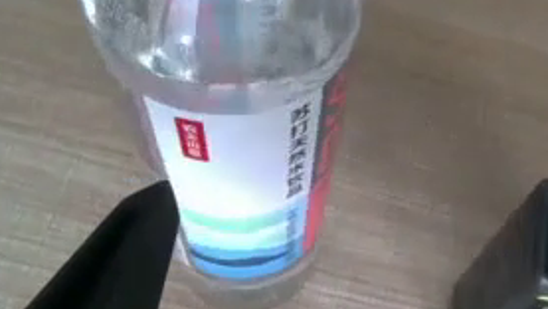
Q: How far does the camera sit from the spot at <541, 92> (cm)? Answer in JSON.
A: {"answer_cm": 31.6}
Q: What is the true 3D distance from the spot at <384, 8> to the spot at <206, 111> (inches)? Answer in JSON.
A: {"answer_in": 8.9}
